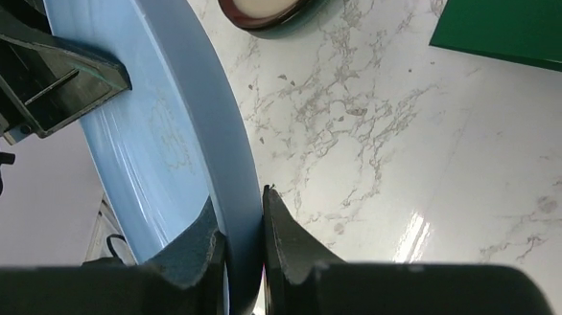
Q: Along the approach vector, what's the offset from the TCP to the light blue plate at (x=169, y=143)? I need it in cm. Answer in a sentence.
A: The light blue plate lies ahead of the gripper tips, along the gripper axis, by 4.8 cm.
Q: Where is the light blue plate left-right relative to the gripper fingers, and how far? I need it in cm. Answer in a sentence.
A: To line the gripper up with the light blue plate, it needs to move 4.2 cm left.
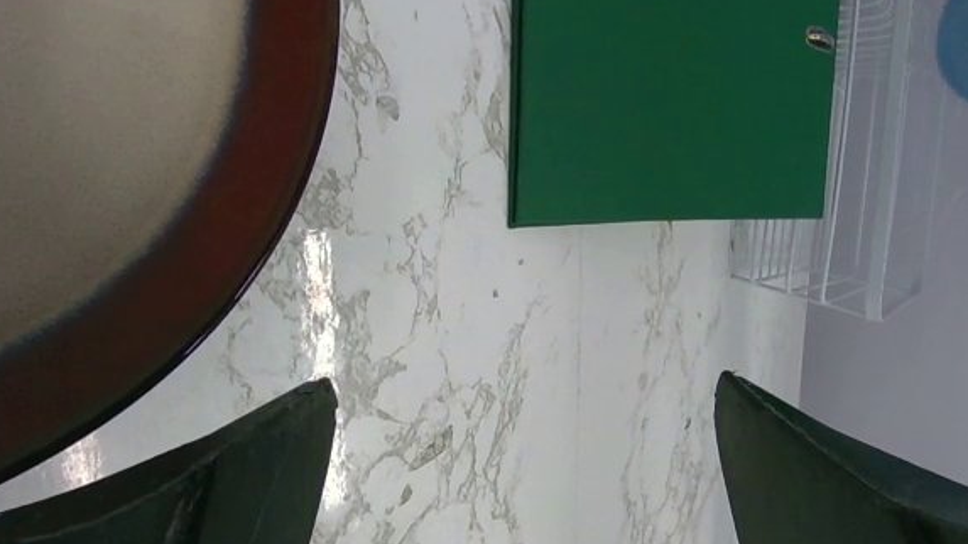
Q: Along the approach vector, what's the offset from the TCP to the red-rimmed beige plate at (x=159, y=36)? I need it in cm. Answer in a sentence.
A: The red-rimmed beige plate lies ahead of the gripper tips, along the gripper axis, by 5.6 cm.
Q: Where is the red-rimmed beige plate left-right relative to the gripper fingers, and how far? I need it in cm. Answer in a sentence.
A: To line the gripper up with the red-rimmed beige plate, it needs to move 7.9 cm left.
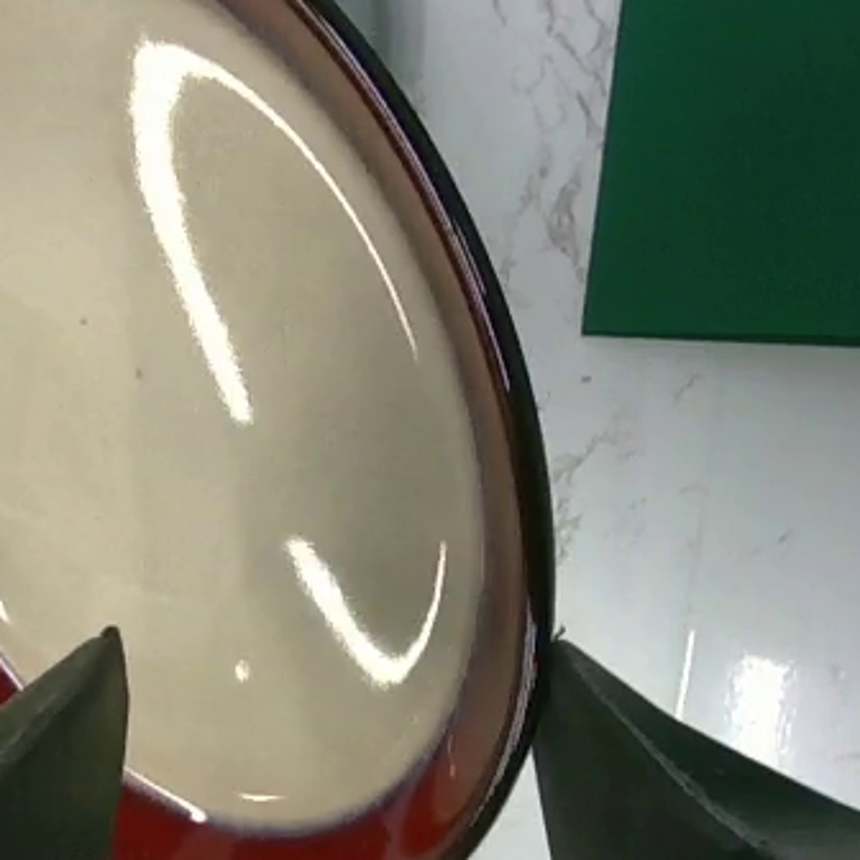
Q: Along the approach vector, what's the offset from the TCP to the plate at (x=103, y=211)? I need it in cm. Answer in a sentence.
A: The plate lies ahead of the gripper tips, along the gripper axis, by 7.7 cm.
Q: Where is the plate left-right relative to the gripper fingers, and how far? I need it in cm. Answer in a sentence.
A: To line the gripper up with the plate, it needs to move 4.0 cm left.
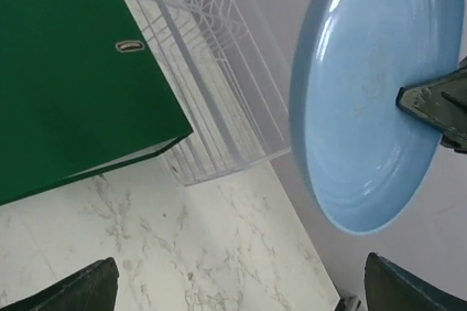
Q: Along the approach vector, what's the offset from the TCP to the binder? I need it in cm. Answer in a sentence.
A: The binder lies ahead of the gripper tips, along the gripper axis, by 27.0 cm.
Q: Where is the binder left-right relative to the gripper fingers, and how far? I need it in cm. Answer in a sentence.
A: To line the gripper up with the binder, it needs to move 20.3 cm left.
